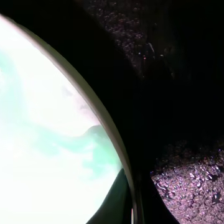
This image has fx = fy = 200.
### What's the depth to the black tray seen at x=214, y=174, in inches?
3.4 in.

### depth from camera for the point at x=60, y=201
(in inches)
4.9 in.

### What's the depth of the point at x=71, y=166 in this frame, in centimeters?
11.2 cm.

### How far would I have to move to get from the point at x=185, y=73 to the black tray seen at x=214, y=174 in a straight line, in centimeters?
4.7 cm.

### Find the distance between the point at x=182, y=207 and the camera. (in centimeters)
9.8 cm.

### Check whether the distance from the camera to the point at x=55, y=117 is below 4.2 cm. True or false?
False.

